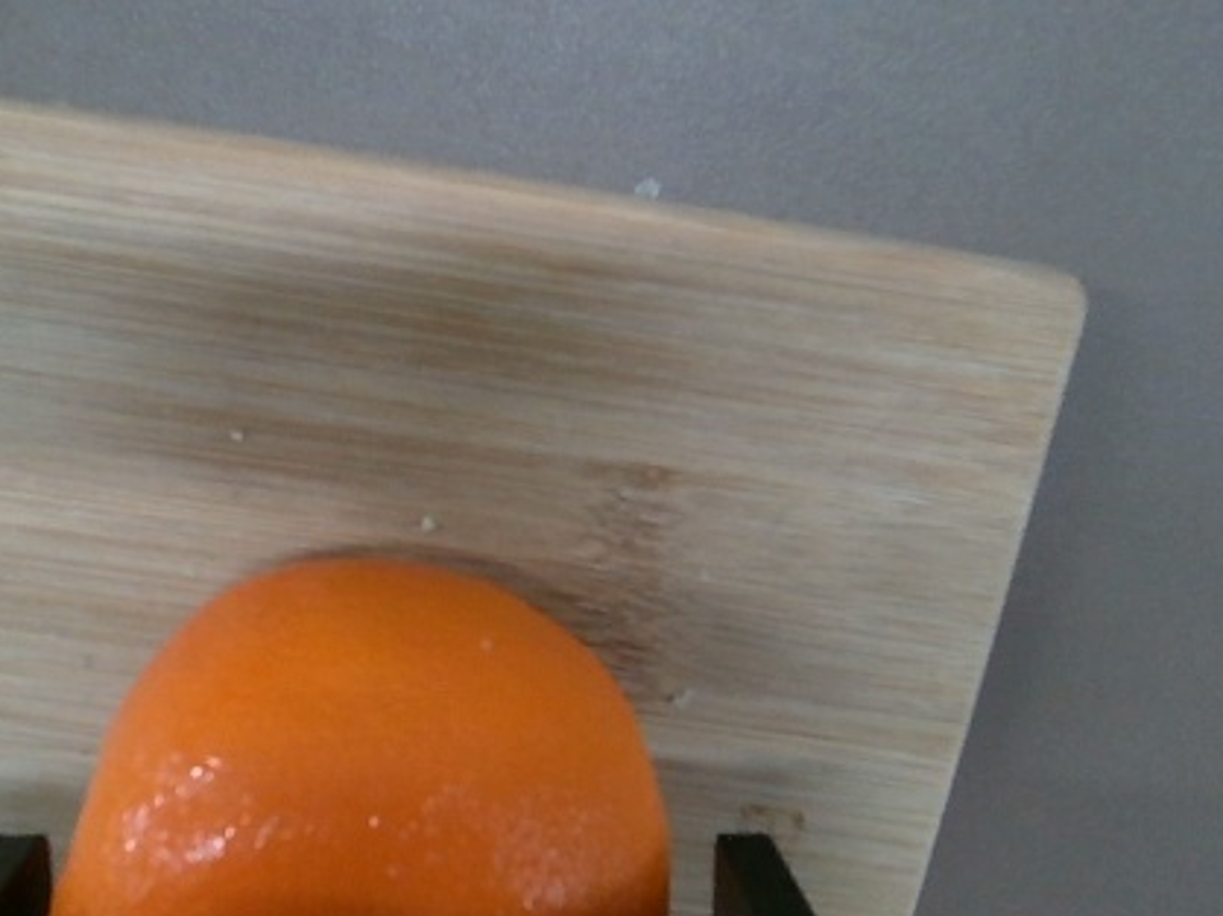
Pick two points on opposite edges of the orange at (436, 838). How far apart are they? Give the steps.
True size ≈ 6.9 cm
Edge pixels: (74, 838), (668, 838)
Apparent size = 668 - 74 = 594 px
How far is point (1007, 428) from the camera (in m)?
0.156
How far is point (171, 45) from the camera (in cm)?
15.5
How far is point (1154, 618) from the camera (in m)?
0.177
